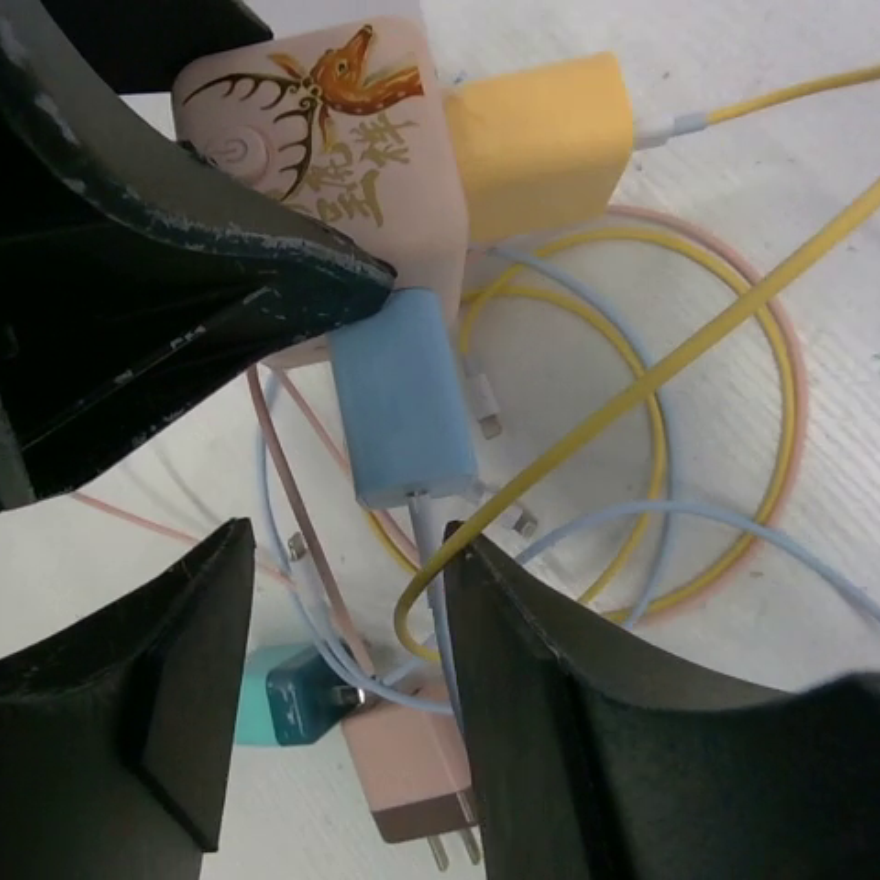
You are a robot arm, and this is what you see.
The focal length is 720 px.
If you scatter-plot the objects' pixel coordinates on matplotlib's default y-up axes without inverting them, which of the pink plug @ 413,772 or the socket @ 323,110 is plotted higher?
the pink plug
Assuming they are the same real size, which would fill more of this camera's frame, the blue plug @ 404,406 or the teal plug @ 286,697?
the blue plug
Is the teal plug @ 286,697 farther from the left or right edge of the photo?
right
